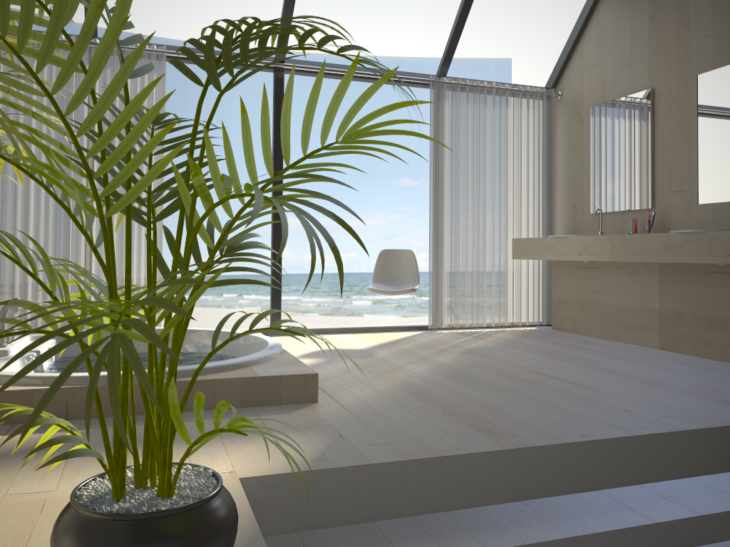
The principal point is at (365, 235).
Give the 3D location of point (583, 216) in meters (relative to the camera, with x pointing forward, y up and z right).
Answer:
(5.26, 0.16, 1.82)

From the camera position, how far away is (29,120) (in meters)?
4.19

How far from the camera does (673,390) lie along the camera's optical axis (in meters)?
2.99

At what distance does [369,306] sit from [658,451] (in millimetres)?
13245

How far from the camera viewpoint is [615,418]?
247 centimetres

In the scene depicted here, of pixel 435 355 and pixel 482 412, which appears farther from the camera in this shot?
pixel 435 355

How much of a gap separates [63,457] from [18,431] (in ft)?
0.26

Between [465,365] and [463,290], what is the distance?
165 centimetres

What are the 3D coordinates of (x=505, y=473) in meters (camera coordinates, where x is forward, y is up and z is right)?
(2.05, -0.77, 0.45)

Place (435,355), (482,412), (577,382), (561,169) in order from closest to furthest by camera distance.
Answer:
(482,412)
(577,382)
(435,355)
(561,169)

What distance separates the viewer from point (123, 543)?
938 mm

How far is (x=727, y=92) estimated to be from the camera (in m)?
3.98

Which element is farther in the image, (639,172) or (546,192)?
(546,192)

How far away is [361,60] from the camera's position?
1.26 meters

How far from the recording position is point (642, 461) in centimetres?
223

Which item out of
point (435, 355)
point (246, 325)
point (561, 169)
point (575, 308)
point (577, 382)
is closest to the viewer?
point (577, 382)

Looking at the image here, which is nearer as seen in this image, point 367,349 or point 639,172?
point 367,349

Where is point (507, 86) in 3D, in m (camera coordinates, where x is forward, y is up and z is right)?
(5.41, 1.28, 1.22)

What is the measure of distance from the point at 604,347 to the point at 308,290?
11.3 meters

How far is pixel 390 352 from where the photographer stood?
4.08 meters

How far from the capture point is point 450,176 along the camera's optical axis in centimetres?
521

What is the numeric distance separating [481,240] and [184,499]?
4498 mm

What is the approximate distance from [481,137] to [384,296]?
10.4 meters
